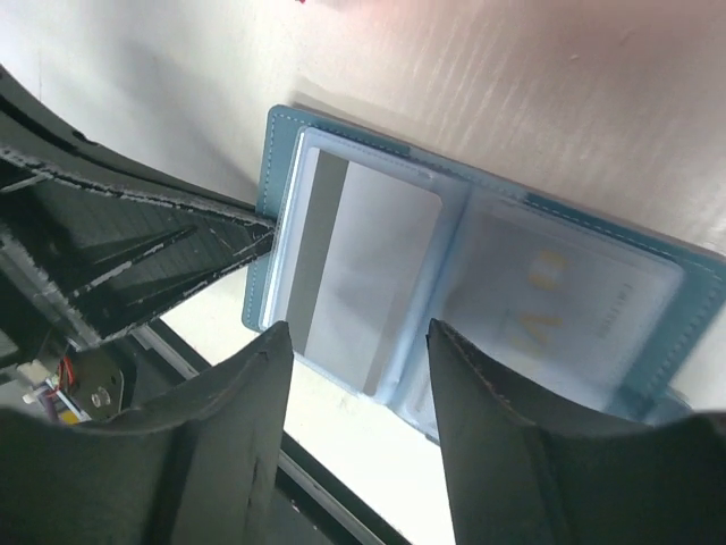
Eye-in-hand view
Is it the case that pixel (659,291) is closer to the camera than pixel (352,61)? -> Yes
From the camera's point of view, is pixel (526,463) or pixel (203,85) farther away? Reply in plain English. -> My answer is pixel (203,85).
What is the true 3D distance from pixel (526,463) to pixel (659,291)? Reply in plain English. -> My estimate is 9 centimetres.
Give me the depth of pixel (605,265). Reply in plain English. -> It's about 13 centimetres away.
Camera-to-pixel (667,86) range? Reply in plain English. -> Its depth is about 12 centimetres.
